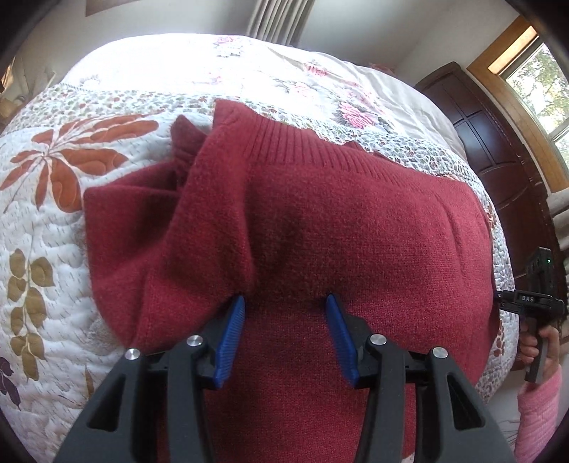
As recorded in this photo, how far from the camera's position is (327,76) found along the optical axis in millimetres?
667

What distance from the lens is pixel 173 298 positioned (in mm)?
91

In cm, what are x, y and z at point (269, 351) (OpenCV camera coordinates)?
(-0.8, 5.6, 10.3)

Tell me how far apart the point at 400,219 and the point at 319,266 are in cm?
7.1

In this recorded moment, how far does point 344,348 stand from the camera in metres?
0.078

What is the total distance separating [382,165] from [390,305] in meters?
0.123

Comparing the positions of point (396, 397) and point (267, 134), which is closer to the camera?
point (396, 397)

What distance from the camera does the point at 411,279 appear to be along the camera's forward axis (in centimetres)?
12.2

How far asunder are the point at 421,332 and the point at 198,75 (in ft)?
2.557

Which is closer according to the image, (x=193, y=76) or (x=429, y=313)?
(x=429, y=313)

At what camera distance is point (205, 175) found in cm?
10.1

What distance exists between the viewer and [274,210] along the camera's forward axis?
121 millimetres

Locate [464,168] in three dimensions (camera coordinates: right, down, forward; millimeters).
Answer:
(436, -180, 372)

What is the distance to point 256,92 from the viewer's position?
1.664 feet

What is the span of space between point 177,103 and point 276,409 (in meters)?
0.328

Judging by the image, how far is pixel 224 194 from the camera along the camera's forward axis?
0.106 m

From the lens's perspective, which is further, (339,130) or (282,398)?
(339,130)
